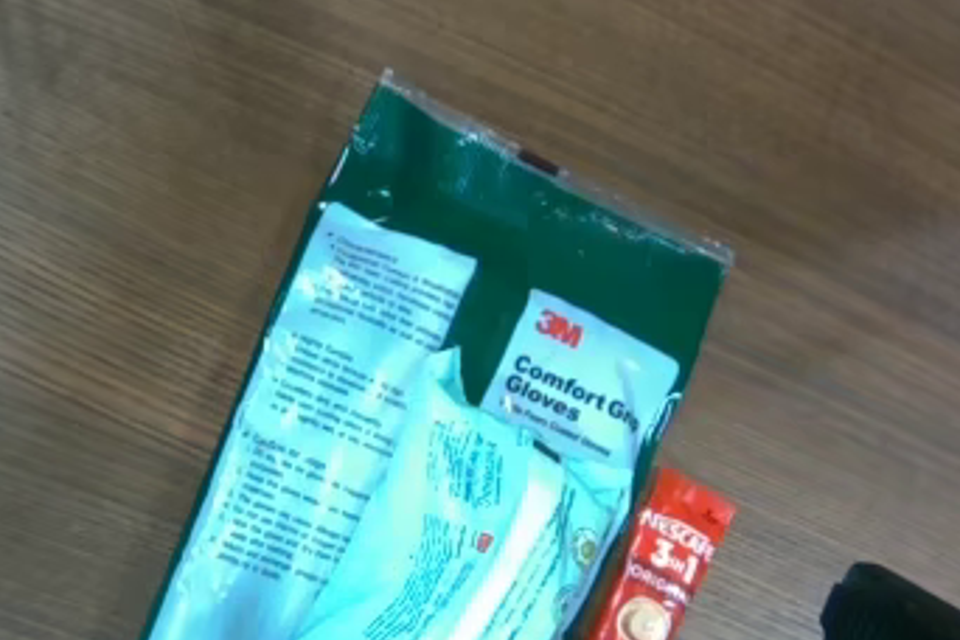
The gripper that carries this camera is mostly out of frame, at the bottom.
How much approach distance remains between the fingertips and the red coffee stick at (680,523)?
1) 0.17 m 2) 0.33 m 3) 0.09 m 4) 0.04 m
-> 1)
Relative to the hand, does the red coffee stick fall on the left or right?
1) right 2) left
-> 1)
